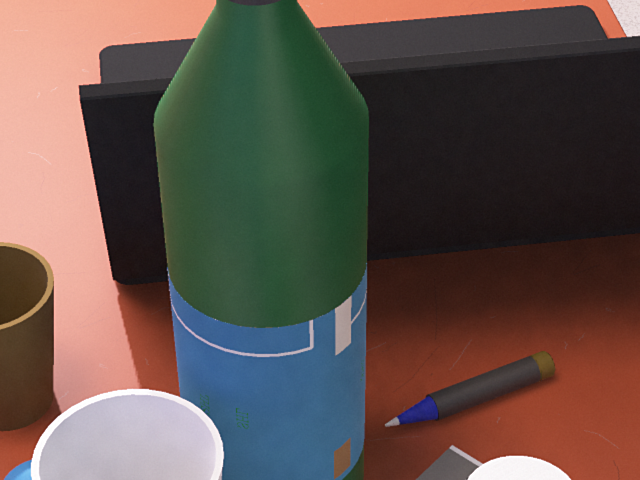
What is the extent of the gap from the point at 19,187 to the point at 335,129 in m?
0.411

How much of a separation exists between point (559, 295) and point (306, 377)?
26.1cm

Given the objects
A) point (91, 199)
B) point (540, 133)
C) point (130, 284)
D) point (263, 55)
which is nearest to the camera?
point (263, 55)

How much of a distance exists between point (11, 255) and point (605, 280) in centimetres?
34.0

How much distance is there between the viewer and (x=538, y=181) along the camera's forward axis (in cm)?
84.4

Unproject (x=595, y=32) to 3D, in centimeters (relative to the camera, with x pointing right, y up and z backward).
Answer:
(19.1, 14.4, -107.4)

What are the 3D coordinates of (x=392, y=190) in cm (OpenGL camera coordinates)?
(3.9, 2.7, -82.9)

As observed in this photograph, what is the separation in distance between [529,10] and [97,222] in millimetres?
357

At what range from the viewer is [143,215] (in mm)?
817

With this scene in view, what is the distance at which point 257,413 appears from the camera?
0.685m

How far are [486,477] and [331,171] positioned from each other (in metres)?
0.231

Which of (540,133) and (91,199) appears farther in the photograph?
(91,199)

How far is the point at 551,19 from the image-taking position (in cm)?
108.7

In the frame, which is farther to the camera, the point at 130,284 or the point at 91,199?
the point at 91,199

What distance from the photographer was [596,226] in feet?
3.000

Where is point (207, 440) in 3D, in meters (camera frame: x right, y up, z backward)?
(-0.049, -0.087, -0.672)

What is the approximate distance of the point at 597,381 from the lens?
83.9cm

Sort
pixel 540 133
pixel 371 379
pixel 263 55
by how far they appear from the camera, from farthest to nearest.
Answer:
pixel 371 379, pixel 540 133, pixel 263 55

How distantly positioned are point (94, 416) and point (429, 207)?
0.255 metres

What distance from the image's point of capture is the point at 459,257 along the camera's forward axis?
3.005 feet

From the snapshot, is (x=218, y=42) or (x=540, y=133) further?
(x=540, y=133)

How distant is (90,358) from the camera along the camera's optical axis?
0.855m

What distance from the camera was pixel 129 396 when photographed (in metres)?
0.683
